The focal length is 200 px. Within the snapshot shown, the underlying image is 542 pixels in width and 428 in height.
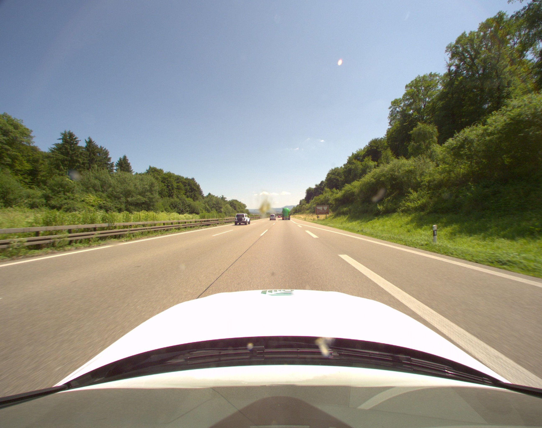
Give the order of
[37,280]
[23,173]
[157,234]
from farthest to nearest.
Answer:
[23,173] > [157,234] > [37,280]

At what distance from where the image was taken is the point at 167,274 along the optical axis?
5378 mm

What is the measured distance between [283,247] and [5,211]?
162 ft

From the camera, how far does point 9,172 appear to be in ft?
149

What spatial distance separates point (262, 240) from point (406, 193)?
632 inches

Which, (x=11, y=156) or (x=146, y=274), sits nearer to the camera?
(x=146, y=274)

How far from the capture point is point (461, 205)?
13.3 metres

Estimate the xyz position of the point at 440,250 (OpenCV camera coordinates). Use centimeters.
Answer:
(631, 143, 772)

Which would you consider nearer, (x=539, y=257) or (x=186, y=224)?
(x=539, y=257)

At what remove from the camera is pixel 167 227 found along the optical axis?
18.1 m

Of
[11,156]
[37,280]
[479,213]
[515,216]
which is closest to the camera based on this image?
[37,280]

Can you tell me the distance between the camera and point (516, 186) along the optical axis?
34.4 feet

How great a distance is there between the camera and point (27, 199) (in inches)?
1479

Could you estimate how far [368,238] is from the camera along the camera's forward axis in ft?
41.1

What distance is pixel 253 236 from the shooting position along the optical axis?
49.2 ft

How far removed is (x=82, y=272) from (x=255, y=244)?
259 inches

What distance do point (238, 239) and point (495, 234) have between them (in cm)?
1303

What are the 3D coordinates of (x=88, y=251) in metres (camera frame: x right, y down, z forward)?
(-8.54, 1.74, 9.32)

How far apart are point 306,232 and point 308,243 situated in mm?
7053

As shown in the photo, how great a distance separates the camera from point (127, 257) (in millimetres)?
7657

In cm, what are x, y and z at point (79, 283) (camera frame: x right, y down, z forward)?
(-463, 165, 480)

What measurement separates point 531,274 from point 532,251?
10.5ft

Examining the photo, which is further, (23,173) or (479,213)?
(23,173)
